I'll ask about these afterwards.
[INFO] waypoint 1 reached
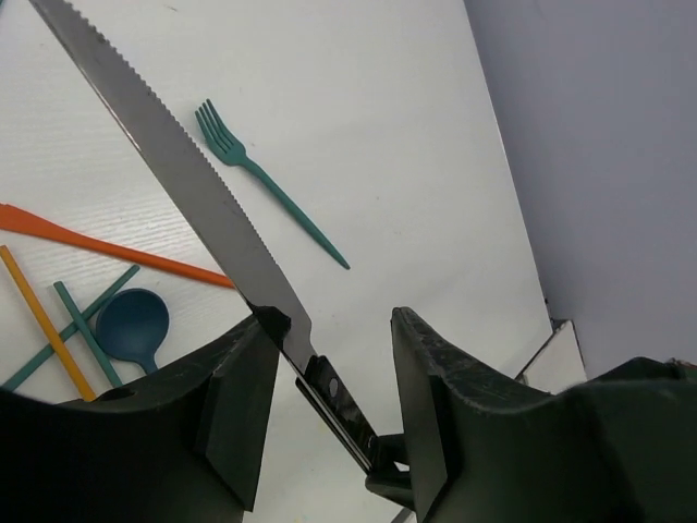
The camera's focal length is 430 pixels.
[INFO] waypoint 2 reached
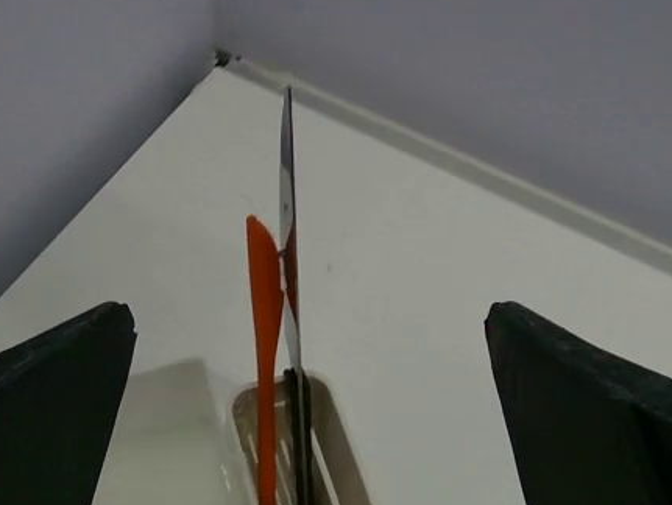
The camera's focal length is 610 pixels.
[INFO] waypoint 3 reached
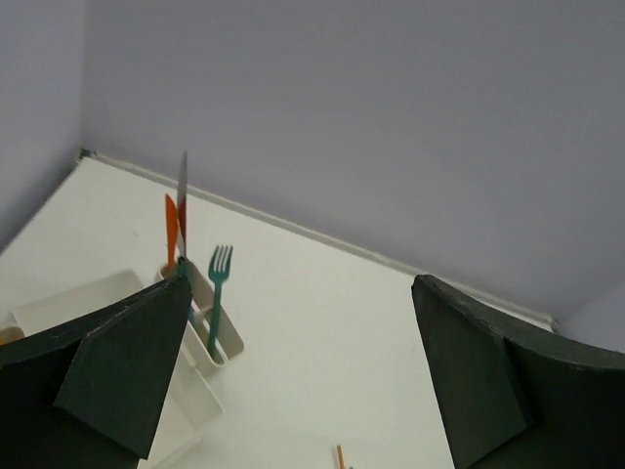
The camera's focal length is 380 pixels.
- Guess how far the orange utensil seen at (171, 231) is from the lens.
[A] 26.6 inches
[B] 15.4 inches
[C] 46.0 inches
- B
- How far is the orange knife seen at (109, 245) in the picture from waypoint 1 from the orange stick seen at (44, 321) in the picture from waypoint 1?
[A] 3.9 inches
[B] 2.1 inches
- B
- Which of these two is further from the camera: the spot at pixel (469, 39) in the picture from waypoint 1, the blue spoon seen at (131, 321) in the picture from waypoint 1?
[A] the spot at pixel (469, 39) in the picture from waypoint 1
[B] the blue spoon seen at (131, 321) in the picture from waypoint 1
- A
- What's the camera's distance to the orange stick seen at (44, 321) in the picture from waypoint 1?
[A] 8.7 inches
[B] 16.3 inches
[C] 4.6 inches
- A
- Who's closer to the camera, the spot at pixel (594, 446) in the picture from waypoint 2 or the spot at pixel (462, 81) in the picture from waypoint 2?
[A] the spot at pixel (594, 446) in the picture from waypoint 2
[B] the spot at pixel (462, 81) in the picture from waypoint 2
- A
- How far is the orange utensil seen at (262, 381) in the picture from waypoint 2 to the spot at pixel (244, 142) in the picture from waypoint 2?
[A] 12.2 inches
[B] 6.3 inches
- A
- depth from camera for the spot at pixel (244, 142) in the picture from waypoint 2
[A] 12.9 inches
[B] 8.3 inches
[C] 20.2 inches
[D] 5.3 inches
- C
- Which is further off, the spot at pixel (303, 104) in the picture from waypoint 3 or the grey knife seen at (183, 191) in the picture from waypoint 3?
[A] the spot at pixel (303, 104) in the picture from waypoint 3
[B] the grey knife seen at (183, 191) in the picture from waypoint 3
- A
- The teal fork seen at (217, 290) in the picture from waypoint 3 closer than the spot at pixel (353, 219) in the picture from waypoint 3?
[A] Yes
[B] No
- A
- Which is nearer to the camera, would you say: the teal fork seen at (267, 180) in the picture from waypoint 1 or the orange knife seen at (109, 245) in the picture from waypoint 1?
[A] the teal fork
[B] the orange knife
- B
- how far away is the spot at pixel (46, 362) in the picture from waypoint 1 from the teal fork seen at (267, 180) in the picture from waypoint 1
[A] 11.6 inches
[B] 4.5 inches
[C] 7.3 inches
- C
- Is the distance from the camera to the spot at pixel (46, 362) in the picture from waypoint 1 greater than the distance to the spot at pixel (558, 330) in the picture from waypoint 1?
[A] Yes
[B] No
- B
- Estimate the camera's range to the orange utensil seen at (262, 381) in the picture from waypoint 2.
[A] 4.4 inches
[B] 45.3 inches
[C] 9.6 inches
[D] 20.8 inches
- C
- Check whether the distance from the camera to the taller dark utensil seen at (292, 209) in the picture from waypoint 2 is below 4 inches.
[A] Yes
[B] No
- B
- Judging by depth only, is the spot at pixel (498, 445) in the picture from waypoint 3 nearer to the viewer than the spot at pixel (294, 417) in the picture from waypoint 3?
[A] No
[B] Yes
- B
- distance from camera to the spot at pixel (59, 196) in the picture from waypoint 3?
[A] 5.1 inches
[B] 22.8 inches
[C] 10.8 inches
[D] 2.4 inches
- B
